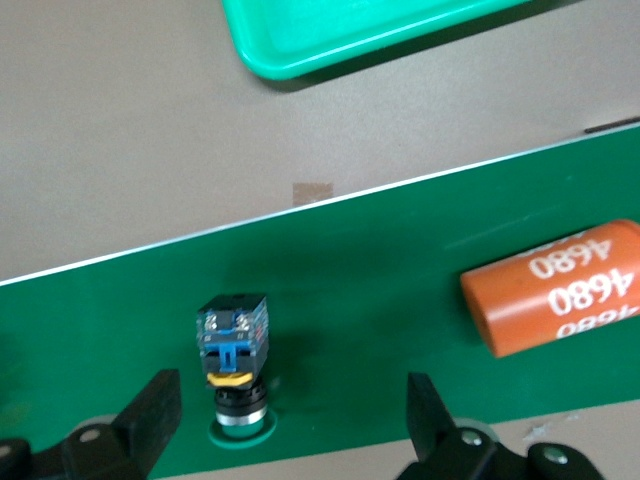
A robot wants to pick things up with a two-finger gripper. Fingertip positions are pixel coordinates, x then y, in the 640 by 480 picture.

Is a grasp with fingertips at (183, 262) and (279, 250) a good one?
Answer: No

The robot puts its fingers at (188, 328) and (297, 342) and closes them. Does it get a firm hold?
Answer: Yes

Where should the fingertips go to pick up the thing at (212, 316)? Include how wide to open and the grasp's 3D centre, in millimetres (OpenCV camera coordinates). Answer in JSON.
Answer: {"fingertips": [[197, 357], [299, 361]], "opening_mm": 58, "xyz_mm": [-41, 65, 213]}

